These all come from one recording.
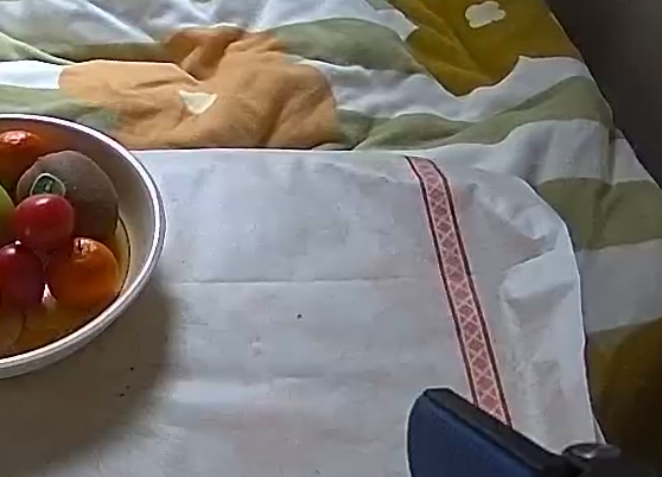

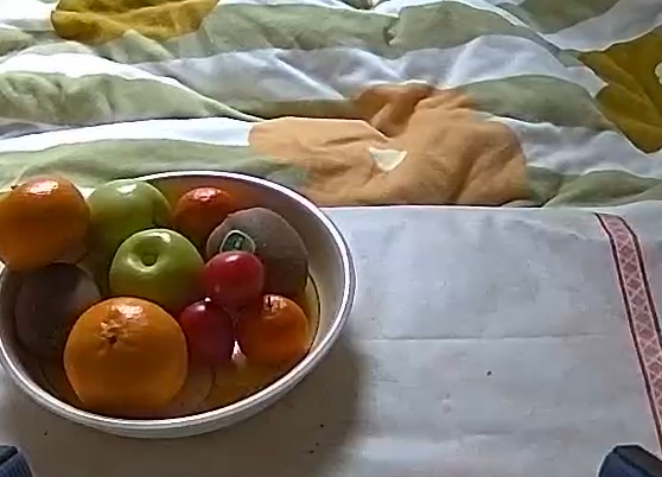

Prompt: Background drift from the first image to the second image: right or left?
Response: right

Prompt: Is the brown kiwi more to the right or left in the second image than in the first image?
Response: right

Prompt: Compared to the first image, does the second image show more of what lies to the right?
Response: no

